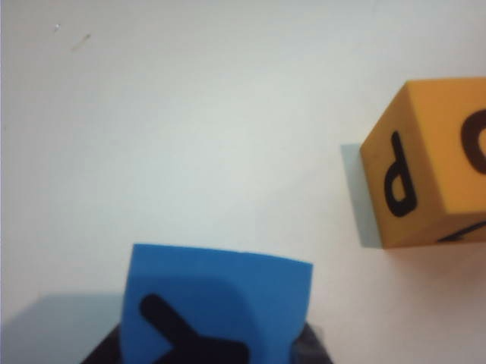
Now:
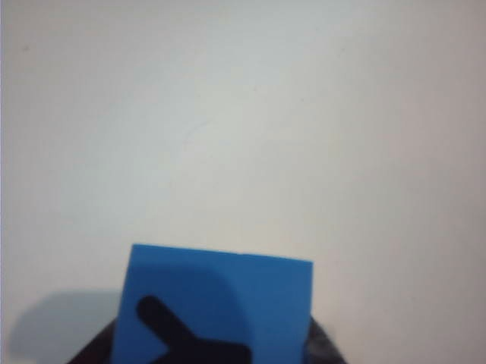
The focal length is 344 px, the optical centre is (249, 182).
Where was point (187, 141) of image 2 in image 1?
[372, 11]
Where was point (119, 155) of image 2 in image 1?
[303, 16]
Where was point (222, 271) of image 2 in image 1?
moved
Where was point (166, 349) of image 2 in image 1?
on the gripper
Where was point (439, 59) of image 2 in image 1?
out of view
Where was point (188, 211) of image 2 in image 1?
[377, 74]
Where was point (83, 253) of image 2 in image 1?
[271, 97]
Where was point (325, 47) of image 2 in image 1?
out of view
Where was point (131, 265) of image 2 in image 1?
on the gripper
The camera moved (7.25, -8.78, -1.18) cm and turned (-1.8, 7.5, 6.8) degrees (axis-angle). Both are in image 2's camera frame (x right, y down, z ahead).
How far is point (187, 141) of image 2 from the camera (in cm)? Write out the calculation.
In image 1: (372, 11)
Lens distortion: small
With the camera's turn undone = (372, 11) rotated by (1.8, -7.5, -6.8) degrees = (304, -7)
Disparity in y = -7 − 141 = -148 px
Pixels from centre = -7 − 182 = -189 px
Depth = (focal length × move down − pixels from centre × move ahead) / disparity = (344 × (-8.78) − (-189) × (-1.18)) / (-148) = (-3020.32 − 223.02) / (-148) = -3243.34 / (-148) = 21.9 cm
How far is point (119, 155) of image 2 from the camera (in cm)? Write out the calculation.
In image 1: (303, 16)
Lens distortion: small
With the camera's turn undone = (303, 16) rotated by (1.8, -7.5, -6.8) degrees = (237, 1)
Disparity in y = 1 − 155 = -154 px
Pixels from centre = 1 − 182 = -181 px
Depth = (focal length × move down − pixels from centre × move ahead) / disparity = (344 × (-8.78) − (-181) × (-1.18)) / (-154) = (-3020.32 − 213.58) / (-154) = -3233.9 / (-154) = 21.0 cm
